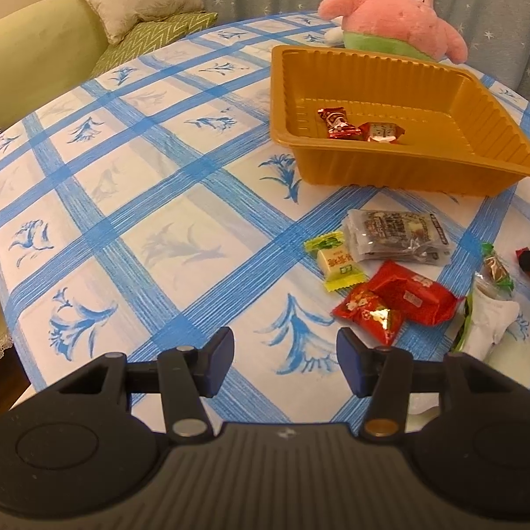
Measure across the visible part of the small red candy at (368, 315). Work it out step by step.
True span ≈ 2.3 cm
Edge pixels: (362, 327), (380, 296)
Span in pixels = sqrt((380 - 362)^2 + (327 - 296)^2) = 36 px
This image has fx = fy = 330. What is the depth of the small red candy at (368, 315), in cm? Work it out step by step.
Depth = focal length * true span / span in pixels = 330 * 2.3 / 36 = 21.1 cm
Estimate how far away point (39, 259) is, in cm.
22.5
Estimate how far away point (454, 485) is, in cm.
4.0
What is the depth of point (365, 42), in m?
0.403
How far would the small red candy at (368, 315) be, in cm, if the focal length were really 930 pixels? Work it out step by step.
Depth = focal length * true span / span in pixels = 930 * 2.3 / 36 = 59.4 cm
